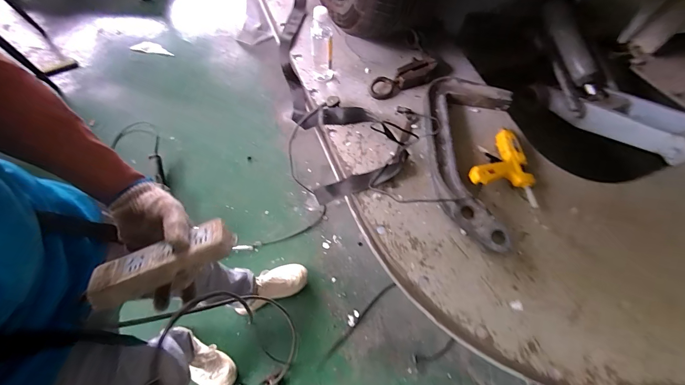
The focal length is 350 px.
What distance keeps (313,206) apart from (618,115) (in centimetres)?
108.6

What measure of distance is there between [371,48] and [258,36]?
94.9cm

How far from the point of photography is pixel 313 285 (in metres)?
1.266

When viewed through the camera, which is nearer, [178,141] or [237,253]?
[237,253]

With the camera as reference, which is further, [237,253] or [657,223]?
[237,253]

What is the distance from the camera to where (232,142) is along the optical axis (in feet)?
4.985

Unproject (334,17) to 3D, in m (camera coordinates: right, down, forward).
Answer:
(-0.024, -0.511, 1.010)

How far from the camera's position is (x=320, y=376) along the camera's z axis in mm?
1144

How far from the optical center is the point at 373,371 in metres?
1.148

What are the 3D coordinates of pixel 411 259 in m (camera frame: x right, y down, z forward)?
(0.153, 0.150, 0.771)

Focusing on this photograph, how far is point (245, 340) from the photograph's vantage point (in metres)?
1.158

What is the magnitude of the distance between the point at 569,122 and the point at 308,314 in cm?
115.1

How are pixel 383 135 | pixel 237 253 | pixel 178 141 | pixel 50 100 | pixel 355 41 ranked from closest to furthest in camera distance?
pixel 50 100 < pixel 383 135 < pixel 355 41 < pixel 237 253 < pixel 178 141

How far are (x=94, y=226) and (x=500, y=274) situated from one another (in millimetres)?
774

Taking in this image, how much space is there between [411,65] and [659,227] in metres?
0.707

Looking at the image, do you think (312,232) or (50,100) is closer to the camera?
(50,100)

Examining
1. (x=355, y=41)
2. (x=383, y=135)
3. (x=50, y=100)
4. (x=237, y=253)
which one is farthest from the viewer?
(x=237, y=253)

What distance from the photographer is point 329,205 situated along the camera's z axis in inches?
55.73

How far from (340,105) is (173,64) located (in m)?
1.181

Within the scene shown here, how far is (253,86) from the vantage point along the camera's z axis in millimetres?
1689

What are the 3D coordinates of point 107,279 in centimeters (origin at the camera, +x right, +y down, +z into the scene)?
(-27.9, 10.4, 41.2)

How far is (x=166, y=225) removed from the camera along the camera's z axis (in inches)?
16.80

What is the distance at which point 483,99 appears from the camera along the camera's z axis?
938 millimetres
